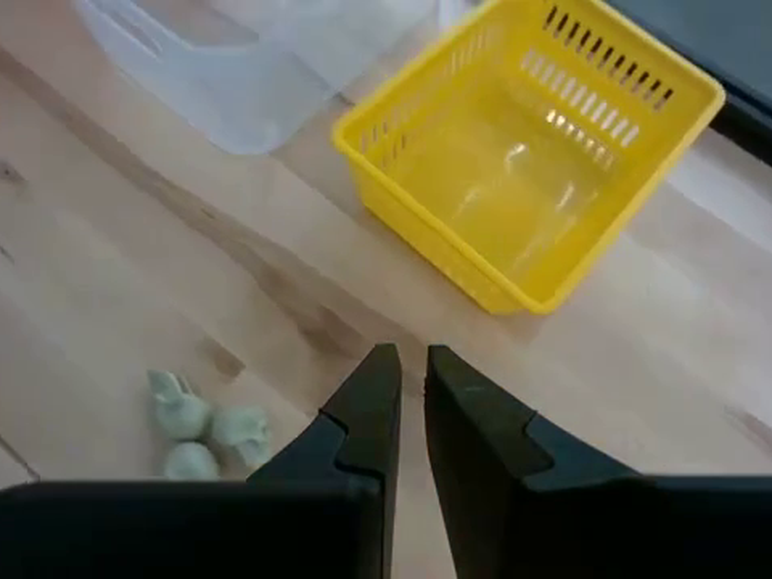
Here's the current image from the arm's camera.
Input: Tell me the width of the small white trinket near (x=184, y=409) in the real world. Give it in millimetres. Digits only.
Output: 17
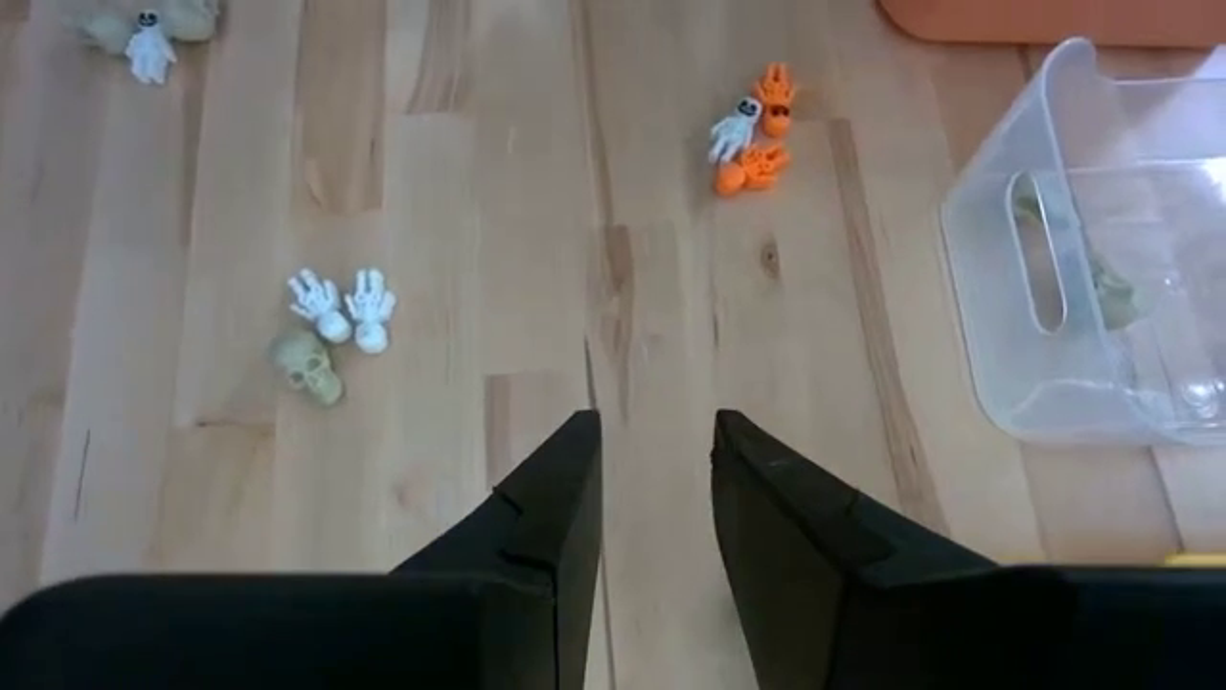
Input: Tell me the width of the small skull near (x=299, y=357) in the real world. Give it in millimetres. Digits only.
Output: 18
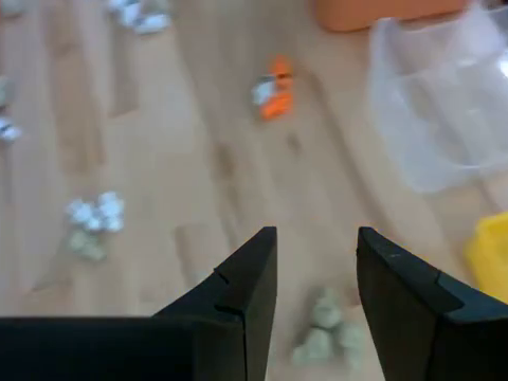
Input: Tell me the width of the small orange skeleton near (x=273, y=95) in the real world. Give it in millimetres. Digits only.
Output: 33
